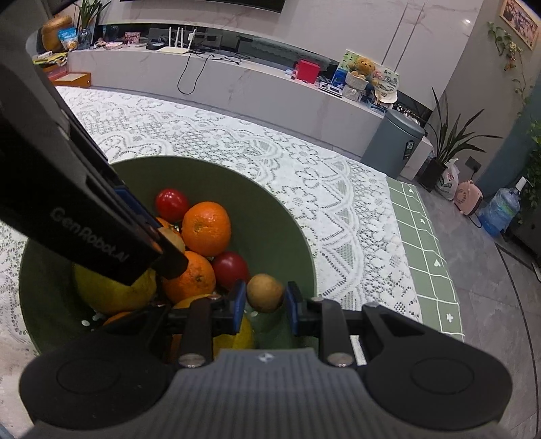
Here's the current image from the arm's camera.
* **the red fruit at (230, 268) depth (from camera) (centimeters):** 20.4
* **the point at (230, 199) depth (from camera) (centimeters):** 21.4
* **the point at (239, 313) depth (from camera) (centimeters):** 10.9
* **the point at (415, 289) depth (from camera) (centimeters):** 26.4
